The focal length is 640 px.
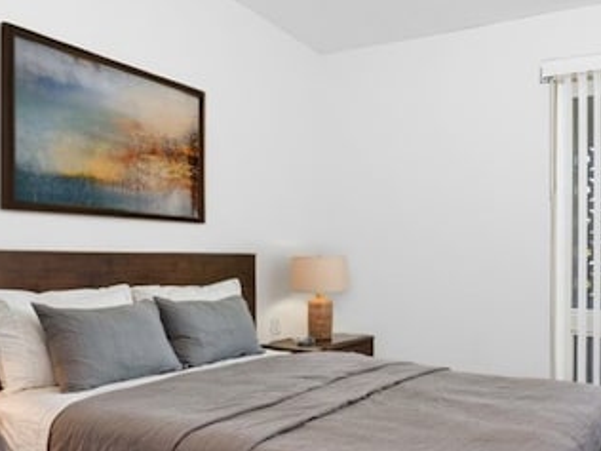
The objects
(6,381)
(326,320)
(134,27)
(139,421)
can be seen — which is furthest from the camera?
(326,320)

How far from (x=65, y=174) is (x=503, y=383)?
7.55 ft

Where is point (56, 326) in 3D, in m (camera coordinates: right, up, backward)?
(-1.00, -0.42, -2.80)

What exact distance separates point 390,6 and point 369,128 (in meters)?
1.00

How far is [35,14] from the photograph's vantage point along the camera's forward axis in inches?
125

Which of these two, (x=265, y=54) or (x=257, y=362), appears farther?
(x=265, y=54)

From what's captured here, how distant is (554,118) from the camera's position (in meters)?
4.07

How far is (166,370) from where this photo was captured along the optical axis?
307cm

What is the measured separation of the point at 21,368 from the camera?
284cm

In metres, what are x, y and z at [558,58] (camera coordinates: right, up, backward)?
(1.70, 1.10, -4.06)

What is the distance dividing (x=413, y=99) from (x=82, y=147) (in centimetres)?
241

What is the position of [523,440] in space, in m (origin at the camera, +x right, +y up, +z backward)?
(0.70, -0.67, -1.95)

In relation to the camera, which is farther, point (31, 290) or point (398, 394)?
point (31, 290)

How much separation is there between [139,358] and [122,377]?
121 millimetres

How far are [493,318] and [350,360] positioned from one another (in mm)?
1438

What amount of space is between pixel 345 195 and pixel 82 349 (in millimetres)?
2694

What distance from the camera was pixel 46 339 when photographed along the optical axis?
2852 millimetres

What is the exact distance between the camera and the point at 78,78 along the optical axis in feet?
11.0

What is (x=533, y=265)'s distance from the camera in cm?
412

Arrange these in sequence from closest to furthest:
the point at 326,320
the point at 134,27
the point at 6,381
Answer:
the point at 6,381 < the point at 134,27 < the point at 326,320

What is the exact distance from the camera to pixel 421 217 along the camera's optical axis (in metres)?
4.65

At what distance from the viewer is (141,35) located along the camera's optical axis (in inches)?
146

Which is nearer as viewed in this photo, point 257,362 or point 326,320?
point 257,362
